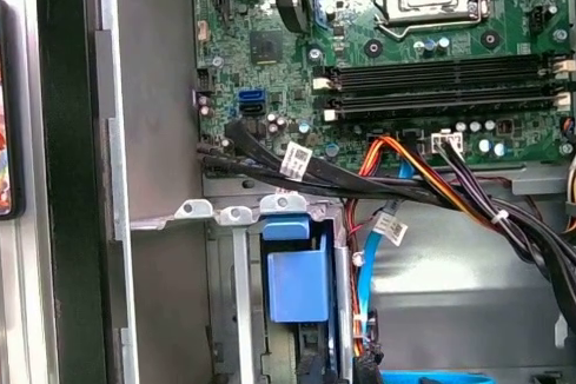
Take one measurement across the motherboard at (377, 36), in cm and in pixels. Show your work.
Actual span ≈ 24.2 cm
Edges: (194, 36), (569, 36)
Span in pixels = 569 - 194 = 375 px
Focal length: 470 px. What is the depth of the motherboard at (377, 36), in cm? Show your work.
Distance from the camera = focal length × actual span / span in pixels = 470 × 24.2 / 375 = 30.3 cm
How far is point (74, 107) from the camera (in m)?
0.162
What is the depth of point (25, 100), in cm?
35.0
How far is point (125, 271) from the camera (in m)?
0.168
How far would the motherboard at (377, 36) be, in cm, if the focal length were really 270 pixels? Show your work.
Distance from the camera = focal length × actual span / span in pixels = 270 × 24.2 / 375 = 17.4 cm
